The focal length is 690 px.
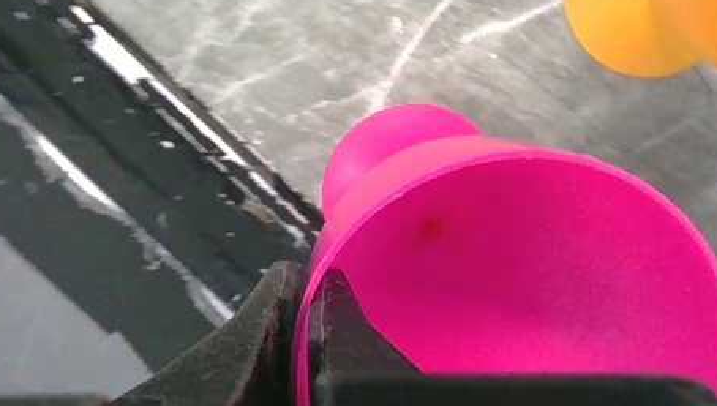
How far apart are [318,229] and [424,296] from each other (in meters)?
0.154

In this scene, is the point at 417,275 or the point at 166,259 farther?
the point at 166,259

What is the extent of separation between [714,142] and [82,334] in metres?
0.317

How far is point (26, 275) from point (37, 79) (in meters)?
0.099

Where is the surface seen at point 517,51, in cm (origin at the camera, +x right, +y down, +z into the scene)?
(7.1, -6.8, 31.1)

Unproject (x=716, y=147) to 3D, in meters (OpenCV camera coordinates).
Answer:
(0.160, -0.025, 0.311)

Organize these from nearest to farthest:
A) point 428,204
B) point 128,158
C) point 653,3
point 428,204 → point 653,3 → point 128,158

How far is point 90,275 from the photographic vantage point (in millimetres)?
340

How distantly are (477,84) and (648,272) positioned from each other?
0.187 m

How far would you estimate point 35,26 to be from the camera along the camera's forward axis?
32.5cm

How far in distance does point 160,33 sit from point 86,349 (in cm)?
16.4

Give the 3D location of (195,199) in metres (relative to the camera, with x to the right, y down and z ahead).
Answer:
(-0.080, -0.002, 0.333)

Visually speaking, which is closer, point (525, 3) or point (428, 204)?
point (428, 204)

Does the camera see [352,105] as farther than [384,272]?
Yes

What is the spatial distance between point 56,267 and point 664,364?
293 mm

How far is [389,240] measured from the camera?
17.9 centimetres

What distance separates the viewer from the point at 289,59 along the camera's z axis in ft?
1.048

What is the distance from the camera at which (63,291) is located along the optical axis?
1.123ft

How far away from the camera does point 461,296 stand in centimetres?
18.0

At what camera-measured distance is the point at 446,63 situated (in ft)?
1.031

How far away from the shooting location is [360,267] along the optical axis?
0.575ft

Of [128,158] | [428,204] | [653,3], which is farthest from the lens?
[128,158]

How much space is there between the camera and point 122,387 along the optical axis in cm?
34.9
